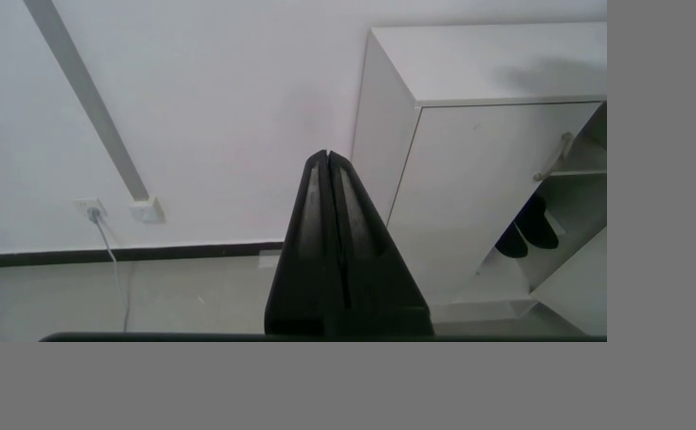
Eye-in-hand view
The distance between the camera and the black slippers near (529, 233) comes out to 689 millimetres.
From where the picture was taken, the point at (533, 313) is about 912 millimetres away.
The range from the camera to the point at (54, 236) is 923 millimetres.
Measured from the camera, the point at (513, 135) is 399 millimetres away.
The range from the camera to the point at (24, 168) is 742 millimetres.
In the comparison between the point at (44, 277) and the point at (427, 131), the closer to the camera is the point at (427, 131).
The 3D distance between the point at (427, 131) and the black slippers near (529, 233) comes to 504 millimetres.
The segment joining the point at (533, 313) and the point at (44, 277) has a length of 1500 millimetres.
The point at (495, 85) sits 373 millimetres from the camera.
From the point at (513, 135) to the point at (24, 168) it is 999 millimetres.
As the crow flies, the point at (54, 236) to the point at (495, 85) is 1155 millimetres.
